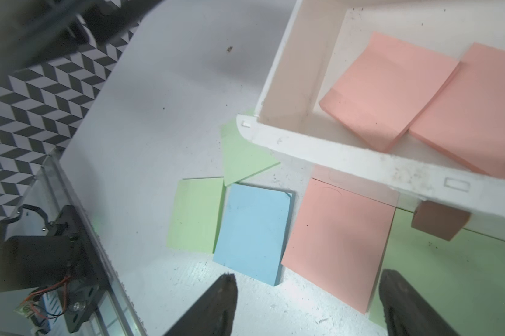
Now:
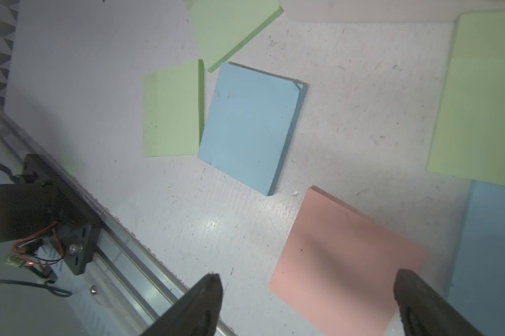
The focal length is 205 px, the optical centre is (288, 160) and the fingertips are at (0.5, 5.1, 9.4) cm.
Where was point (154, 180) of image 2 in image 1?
[164, 259]
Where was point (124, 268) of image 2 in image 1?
out of view
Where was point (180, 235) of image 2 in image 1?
[173, 317]
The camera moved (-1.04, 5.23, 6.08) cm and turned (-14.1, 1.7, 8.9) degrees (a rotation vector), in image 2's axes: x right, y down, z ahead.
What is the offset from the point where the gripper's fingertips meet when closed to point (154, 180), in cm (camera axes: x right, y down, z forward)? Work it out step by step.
Match in image 1: (164, 259)
Lens distortion: small, but non-square pixels can throw off triangulation
Depth by eye ≈ 20.3 cm
Right of the camera ≈ -13.5 cm
Down from the camera ≈ 1.9 cm
Offset = (right, down, depth) - fingertips = (-13.5, 1.9, 20.3) - (0.5, 5.1, 9.4) = (-14.0, -3.2, 10.9) cm
Would the fingertips close on that exact spot? no
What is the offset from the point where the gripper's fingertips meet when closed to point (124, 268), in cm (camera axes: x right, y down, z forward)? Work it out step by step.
Match in image 1: out of view, so can't triangulate
Depth by eye ≈ 21.8 cm
Right of the camera ≈ -17.6 cm
Down from the camera ≈ 10.8 cm
Offset = (right, down, depth) - fingertips = (-17.6, 10.8, 21.8) - (0.5, 5.1, 9.4) = (-18.1, 5.7, 12.4) cm
Would the fingertips close on that exact spot? no
